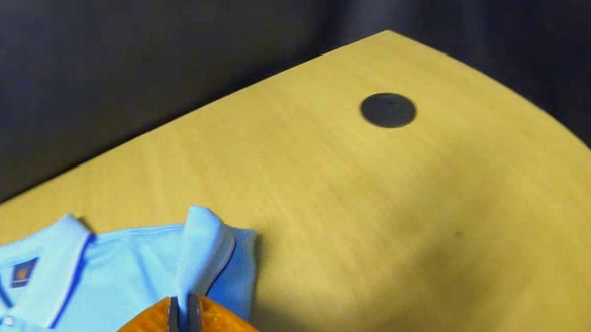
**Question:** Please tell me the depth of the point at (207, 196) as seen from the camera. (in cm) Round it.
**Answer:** The range from the camera to the point at (207, 196) is 26 cm.

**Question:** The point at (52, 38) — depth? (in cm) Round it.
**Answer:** The z-distance from the camera to the point at (52, 38) is 21 cm.

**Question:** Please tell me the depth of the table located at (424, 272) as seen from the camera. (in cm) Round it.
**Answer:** Measured from the camera, the table located at (424, 272) is 19 cm away.

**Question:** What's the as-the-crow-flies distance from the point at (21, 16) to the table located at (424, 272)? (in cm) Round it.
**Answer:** The distance of the point at (21, 16) from the table located at (424, 272) is about 39 cm.

